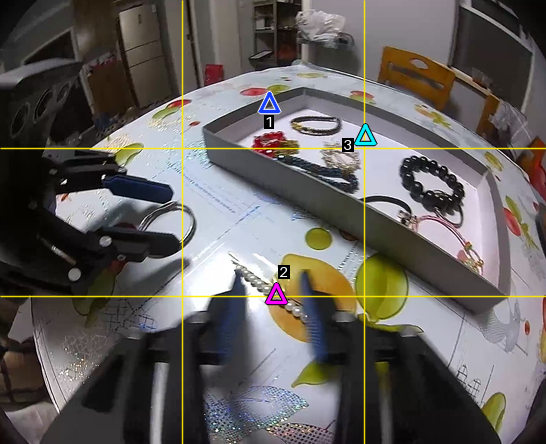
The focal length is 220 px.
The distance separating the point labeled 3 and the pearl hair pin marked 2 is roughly 23.0 cm.
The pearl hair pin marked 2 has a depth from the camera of 12.3 cm.
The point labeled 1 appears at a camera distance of 24.8 cm.
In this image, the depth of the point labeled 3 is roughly 24.6 cm.
